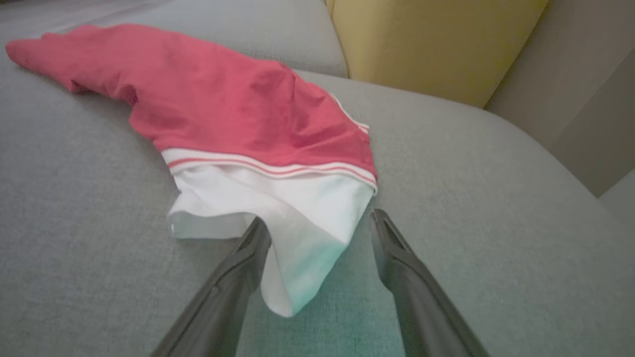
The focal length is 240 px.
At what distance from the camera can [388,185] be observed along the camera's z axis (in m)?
0.21

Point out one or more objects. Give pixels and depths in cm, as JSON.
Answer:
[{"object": "garment", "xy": [238, 103], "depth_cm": 20.2}]

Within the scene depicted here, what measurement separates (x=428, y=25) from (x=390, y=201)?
434mm

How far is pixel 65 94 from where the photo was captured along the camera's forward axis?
0.710 ft

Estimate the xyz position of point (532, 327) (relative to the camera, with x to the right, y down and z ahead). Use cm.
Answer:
(13.8, 8.4, 15.1)

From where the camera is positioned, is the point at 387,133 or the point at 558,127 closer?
the point at 387,133

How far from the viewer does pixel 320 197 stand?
16.6cm

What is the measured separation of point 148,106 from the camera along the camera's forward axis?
0.557 ft

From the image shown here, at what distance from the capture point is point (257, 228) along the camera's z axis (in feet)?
0.32

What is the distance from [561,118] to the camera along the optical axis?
421mm

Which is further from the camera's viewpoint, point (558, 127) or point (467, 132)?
point (558, 127)

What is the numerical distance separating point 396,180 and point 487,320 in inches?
4.70

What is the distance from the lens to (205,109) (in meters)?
0.19

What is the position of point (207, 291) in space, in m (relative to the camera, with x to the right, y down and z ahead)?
(-0.032, 0.027, 0.070)

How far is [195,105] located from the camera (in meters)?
0.18

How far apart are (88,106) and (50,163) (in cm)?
7.7

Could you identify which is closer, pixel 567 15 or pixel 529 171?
pixel 529 171

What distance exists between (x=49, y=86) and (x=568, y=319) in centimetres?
47.8
